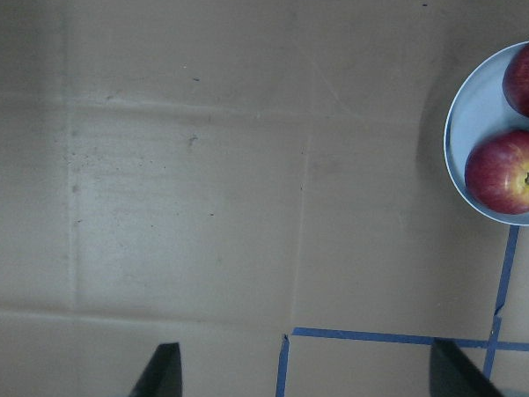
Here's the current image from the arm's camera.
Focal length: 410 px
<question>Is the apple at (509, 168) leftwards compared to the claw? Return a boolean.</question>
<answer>false</answer>
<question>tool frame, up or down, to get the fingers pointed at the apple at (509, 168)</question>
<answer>up</answer>
